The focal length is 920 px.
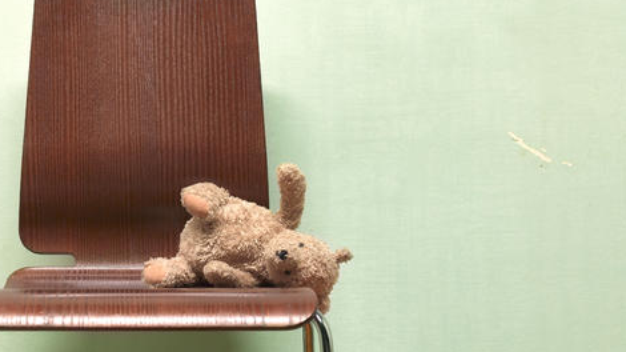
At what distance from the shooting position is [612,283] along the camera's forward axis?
1.33 meters

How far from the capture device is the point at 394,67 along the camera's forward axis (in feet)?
4.33

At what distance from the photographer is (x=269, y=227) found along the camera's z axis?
1.06 m

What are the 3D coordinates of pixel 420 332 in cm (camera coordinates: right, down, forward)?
(15, 22, 132)

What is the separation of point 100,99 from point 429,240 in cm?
50

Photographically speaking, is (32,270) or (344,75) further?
(344,75)

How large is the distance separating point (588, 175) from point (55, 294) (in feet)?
2.63

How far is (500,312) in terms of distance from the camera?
52.0 inches

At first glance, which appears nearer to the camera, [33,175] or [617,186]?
[33,175]

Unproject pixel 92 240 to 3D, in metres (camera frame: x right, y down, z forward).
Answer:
(-0.27, 0.08, 1.14)

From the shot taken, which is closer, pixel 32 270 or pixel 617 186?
pixel 32 270

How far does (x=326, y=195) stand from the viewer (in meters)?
1.31

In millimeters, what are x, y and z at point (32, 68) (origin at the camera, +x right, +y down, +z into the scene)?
(-343, -131, 1133)

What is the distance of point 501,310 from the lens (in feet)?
4.34

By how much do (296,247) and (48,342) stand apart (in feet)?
1.58

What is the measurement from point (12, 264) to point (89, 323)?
550 mm

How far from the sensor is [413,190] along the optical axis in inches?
51.7

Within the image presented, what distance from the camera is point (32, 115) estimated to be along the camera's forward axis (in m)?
1.13

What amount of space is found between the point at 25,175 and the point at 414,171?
0.53m

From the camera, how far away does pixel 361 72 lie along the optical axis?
132 centimetres

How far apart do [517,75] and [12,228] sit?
75 cm
